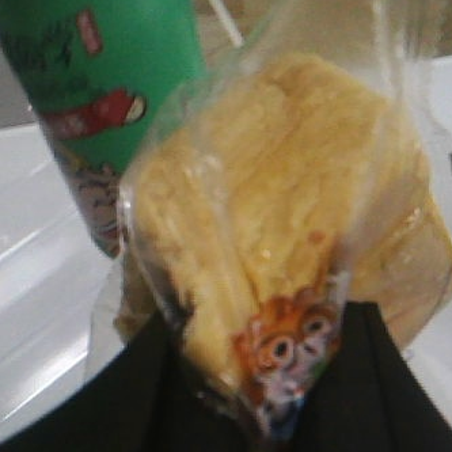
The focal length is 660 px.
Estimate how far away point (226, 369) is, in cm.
8.6
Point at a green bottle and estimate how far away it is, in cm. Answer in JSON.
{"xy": [95, 19], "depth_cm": 20.0}
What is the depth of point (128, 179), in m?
0.110
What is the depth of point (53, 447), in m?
0.073
